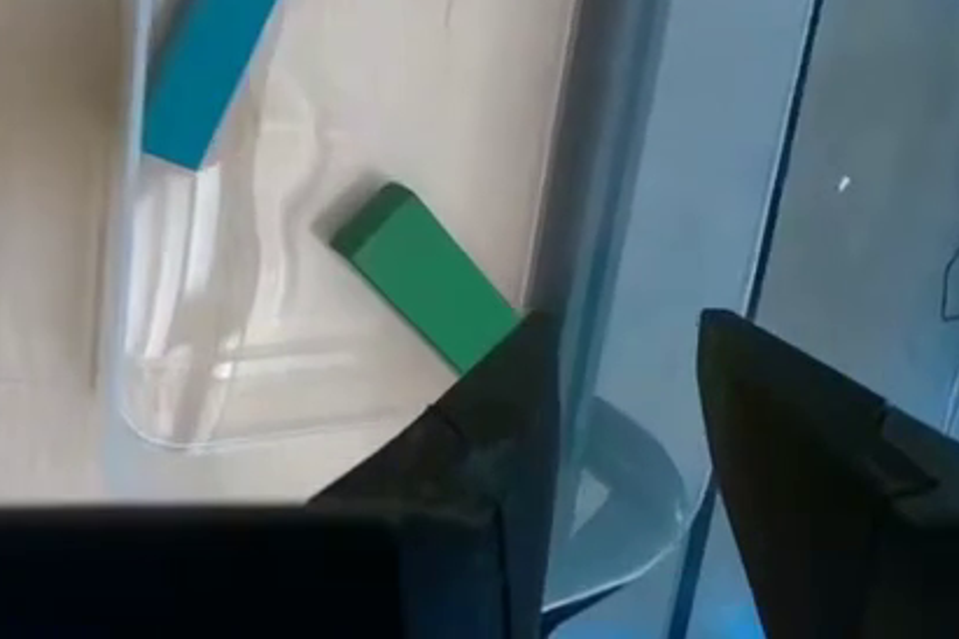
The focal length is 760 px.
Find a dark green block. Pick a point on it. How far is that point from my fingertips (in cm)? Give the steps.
Where the fingertips would meet: at (625, 355), depth: about 10.9 cm
Dark green block: at (395, 243), depth: about 19.8 cm
Ahead = object depth - fingertip depth = 19.8 - 10.9 = 8.9 cm
Right of the fingertips: about -5.1 cm
Down from the fingertips: about -1.4 cm
Straight-line distance = sqrt(ahead^2 + right^2 + down^2) = sqrt(8.9^2 + (-5.1)^2 + (-1.4)^2) = 10.4 cm
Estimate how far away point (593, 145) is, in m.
0.238
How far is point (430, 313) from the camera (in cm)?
21.0
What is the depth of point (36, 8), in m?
0.158
